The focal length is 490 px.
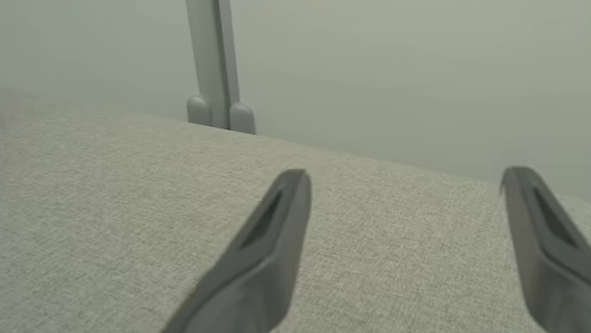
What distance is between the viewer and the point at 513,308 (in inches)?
7.93

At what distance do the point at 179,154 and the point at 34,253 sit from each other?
0.381 ft

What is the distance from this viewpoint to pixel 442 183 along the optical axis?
0.304m

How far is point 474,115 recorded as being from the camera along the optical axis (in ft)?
1.933

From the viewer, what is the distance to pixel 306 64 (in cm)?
67.4

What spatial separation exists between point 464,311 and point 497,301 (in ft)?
0.058

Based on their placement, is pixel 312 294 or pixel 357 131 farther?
pixel 357 131

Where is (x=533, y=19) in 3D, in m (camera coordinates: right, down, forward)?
(0.264, -0.164, 0.505)

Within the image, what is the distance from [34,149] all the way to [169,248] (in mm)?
165

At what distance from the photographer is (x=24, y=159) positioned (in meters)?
0.343

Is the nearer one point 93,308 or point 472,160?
point 93,308

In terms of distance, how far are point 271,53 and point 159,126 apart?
1.065ft

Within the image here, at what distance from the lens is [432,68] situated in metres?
0.589

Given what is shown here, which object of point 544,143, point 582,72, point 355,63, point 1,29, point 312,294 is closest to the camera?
point 312,294

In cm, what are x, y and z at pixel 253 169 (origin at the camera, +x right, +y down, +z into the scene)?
(-2.6, 0.2, 32.4)

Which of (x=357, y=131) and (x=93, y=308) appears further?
(x=357, y=131)

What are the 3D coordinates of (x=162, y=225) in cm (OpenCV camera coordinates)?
(-6.6, 2.9, 26.5)

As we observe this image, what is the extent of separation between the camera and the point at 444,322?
196 millimetres

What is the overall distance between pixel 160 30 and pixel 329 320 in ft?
2.098

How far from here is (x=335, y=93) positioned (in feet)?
2.208

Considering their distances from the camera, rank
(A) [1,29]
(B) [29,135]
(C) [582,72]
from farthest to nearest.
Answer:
(A) [1,29]
(C) [582,72]
(B) [29,135]

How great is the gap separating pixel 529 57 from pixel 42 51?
774mm

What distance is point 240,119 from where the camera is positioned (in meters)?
0.769
